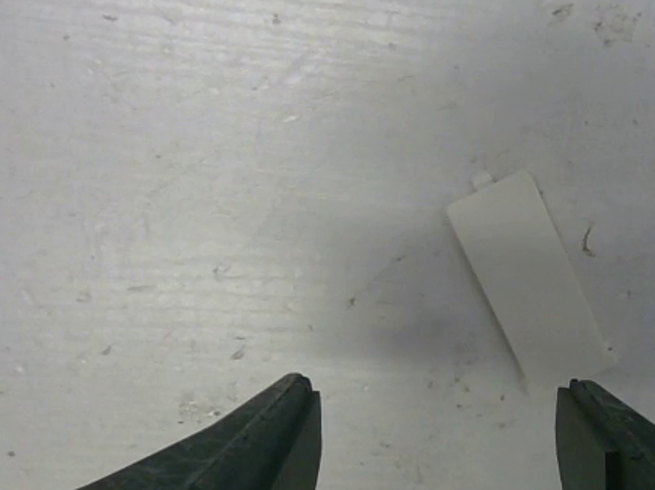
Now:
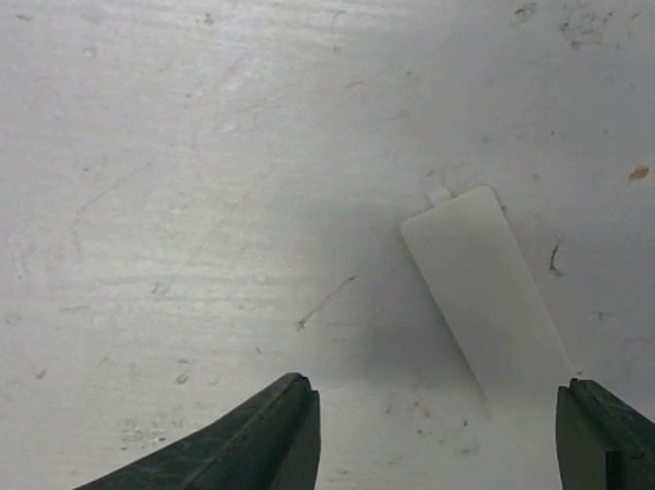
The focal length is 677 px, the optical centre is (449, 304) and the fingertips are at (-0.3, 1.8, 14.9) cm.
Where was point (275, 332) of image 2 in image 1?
[327, 310]
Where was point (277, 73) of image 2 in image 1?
[336, 68]
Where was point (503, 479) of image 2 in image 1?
[538, 452]
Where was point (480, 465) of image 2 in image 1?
[516, 439]
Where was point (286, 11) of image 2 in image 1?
[346, 12]
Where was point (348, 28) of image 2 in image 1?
[402, 27]
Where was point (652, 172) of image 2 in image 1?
out of view
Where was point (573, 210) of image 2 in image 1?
[605, 194]
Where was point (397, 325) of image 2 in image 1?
[440, 303]
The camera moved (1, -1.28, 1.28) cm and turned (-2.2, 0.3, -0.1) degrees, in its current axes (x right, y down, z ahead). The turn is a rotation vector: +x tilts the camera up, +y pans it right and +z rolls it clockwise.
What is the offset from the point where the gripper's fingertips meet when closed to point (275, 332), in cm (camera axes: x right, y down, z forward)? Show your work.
Match in image 1: (327, 310)
Lens distortion: small
Without the rotation = (327, 310) rotated by (2.2, -0.3, 0.1) degrees = (323, 284)
Parallax in x = 323 − 275 = 48 px
Pixels from centre = 323 − 449 = -126 px
Depth = (focal length × move right − pixels from centre × move ahead) ÷ parallax = (677 × 1 − (-126) × 1.28) ÷ 48 = (677 − (-161.28)) ÷ 48 = 838.28 ÷ 48 = 17.5 cm
Right of the camera = (x − centre x) × depth ÷ focal length = (275 − 449) × 17.5 ÷ 677 = -4.5 cm
Down from the camera = (y − centre y) × depth ÷ focal length = (332 − 304) × 17.5 ÷ 677 = 0.7 cm
From the fingertips = (right, down, depth) − fingertips = (-4.5, 0.7, 17.5) − (-0.3, 1.8, 14.9) = (-4.2, -1.1, 2.6) cm
Between the fingers? no
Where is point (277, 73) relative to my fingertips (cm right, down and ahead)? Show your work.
Match in image 1: (336, 68)
Lens distortion: small
Without the rotation = (336, 68) rotated by (2.2, -0.3, 0.1) degrees = (331, 38)
Parallax in x = 331 − 277 = 54 px
Pixels from centre = 331 − 449 = -118 px
Depth = (focal length × move right − pixels from centre × move ahead) ÷ parallax = (677 × 1 − (-118) × 1.28) ÷ 54 = (677 − (-151.04)) ÷ 54 = 828.04 ÷ 54 = 15.3 cm
Right of the camera = (x − centre x) × depth ÷ focal length = (277 − 449) × 15.3 ÷ 677 = -3.9 cm
Down from the camera = (y − centre y) × depth ÷ focal length = (73 − 304) × 15.3 ÷ 677 = -5.2 cm
From the fingertips = (right, down, depth) − fingertips = (-3.9, -5.2, 15.3) − (-0.3, 1.8, 14.9) = (-3.6, -7.0, 0.4) cm
Between the fingers? no
